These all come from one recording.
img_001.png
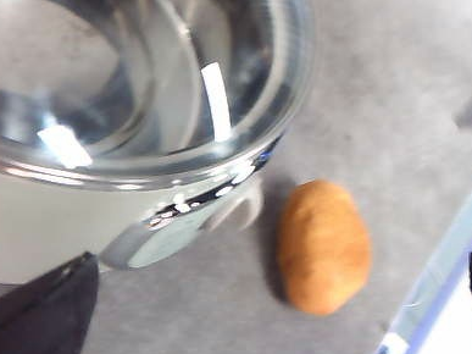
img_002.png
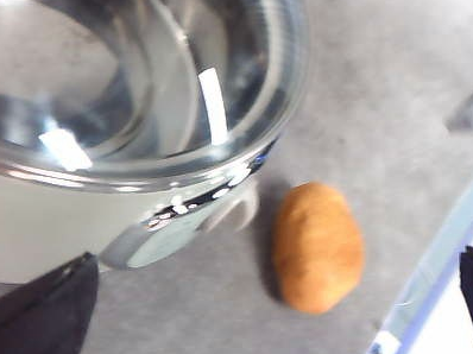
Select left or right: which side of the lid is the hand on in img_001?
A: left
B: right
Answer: B
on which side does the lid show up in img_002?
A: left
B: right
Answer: A
